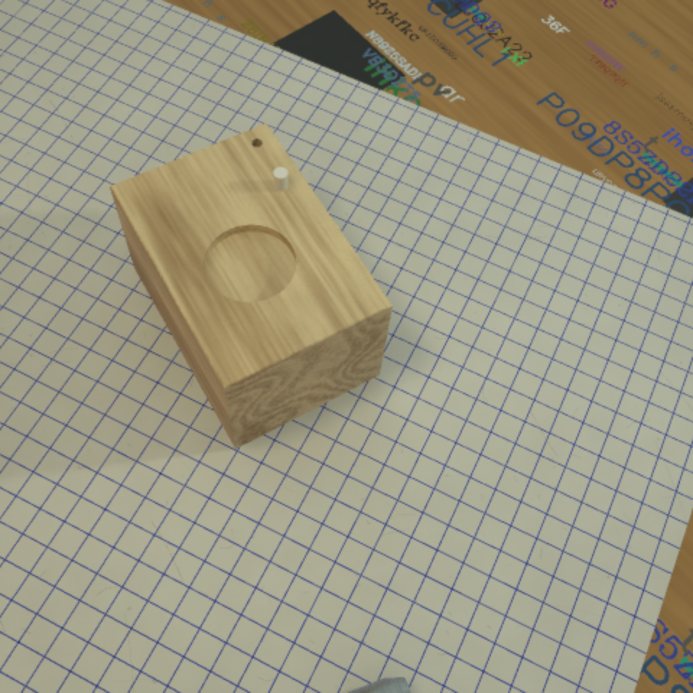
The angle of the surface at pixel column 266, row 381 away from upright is 0°.
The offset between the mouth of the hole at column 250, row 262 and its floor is 0.5cm.
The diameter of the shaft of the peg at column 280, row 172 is 0.6cm.
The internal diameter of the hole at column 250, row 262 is 3.5cm.
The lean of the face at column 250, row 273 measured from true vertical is 90°.
